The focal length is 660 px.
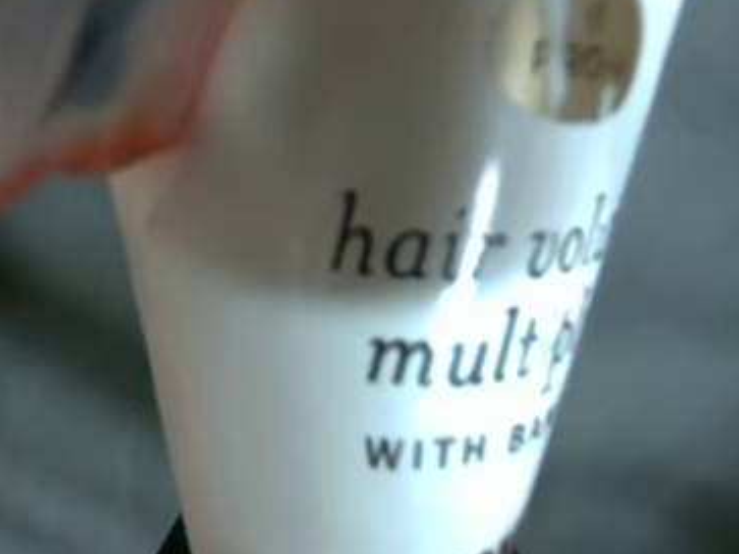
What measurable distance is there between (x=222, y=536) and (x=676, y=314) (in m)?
0.082

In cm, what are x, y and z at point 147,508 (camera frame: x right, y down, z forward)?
(-4.0, 4.1, 11.8)

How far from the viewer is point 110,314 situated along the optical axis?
10.4 centimetres

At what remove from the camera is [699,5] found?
0.311 feet

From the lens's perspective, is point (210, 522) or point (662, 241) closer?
point (210, 522)

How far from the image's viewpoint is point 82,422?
0.362ft

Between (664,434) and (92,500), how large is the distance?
0.331 ft

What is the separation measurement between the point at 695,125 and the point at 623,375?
4.2cm

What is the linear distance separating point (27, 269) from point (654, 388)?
0.105 m

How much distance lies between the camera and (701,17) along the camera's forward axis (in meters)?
0.095

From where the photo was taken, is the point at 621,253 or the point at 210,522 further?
the point at 621,253

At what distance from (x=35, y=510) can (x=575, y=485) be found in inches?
3.81

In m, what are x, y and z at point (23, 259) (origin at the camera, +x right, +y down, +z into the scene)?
(-0.054, -0.003, 0.099)

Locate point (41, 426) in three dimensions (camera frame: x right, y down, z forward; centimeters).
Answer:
(-5.6, 2.5, 11.0)

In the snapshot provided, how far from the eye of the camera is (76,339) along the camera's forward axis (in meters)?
0.105

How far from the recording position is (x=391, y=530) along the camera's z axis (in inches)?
2.34

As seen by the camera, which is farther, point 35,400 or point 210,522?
point 35,400

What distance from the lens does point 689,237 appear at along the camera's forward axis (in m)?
0.106

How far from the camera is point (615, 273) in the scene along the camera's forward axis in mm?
108

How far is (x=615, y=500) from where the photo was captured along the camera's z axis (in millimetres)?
123
